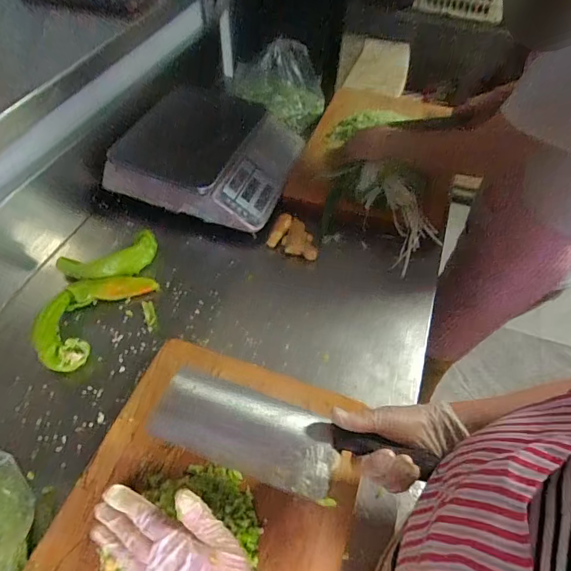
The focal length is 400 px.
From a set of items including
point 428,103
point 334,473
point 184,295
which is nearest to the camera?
point 334,473

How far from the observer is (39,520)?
0.53 metres

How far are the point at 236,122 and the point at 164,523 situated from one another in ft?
2.26

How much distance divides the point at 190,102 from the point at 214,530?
0.72 metres

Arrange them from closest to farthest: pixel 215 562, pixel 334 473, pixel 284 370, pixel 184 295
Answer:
1. pixel 215 562
2. pixel 334 473
3. pixel 284 370
4. pixel 184 295

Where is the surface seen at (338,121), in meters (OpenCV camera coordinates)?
(0.139, -0.427, 1.041)

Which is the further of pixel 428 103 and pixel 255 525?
pixel 428 103

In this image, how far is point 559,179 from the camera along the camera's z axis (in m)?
0.70

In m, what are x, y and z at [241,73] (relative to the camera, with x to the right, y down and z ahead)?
(-0.118, -0.570, 1.077)

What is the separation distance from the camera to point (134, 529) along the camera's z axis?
379mm

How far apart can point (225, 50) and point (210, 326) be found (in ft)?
2.58

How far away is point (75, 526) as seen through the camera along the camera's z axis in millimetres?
493

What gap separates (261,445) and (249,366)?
184 mm

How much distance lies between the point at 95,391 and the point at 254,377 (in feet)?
0.83

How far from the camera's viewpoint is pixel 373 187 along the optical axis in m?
0.83

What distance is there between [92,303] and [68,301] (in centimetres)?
3.7

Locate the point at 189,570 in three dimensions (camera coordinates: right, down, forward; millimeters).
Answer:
(-85, 252, 355)

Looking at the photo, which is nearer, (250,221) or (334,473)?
(334,473)

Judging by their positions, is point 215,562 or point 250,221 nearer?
point 215,562

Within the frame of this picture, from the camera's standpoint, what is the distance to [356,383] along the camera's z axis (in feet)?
2.14

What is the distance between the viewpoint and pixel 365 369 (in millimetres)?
664

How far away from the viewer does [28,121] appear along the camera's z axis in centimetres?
71.4

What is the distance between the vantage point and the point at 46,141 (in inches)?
30.25
